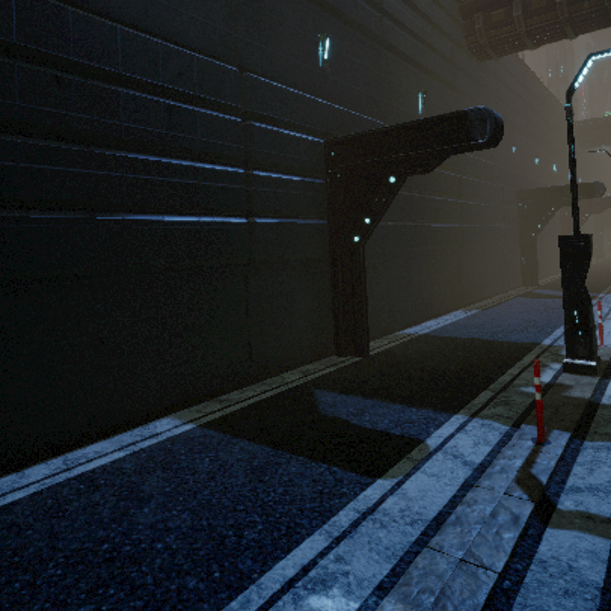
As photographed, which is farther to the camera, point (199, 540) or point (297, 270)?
point (297, 270)

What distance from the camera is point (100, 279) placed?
6592 millimetres

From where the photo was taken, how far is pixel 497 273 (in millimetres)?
23181

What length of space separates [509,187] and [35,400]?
24630mm

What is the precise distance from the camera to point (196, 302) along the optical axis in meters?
8.14

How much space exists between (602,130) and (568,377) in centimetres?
4196

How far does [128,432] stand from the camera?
6895mm

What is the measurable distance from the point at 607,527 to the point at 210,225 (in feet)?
20.3

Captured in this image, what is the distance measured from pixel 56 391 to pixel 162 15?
602 cm

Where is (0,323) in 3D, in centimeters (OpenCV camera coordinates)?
(-369, 22, 553)

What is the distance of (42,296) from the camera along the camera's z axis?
19.4 ft

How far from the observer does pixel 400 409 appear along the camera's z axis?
25.4 ft

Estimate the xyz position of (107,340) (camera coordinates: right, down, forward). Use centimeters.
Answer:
(-285, 49, 677)

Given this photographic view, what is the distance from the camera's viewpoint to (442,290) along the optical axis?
17.6 meters

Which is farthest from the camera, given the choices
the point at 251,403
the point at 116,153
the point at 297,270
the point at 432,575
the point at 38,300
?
the point at 297,270

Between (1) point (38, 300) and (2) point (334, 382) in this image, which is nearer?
(1) point (38, 300)

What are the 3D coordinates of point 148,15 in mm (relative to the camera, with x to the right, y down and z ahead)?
(-2499, -4627, 6938)

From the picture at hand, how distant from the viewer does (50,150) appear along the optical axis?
5633 mm

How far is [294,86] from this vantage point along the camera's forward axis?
1021 cm

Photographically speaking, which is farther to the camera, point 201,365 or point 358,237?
point 358,237

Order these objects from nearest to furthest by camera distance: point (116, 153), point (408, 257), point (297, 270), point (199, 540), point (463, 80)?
point (199, 540) < point (116, 153) < point (297, 270) < point (408, 257) < point (463, 80)

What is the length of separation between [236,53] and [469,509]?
817 centimetres

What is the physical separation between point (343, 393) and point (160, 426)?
10.2ft
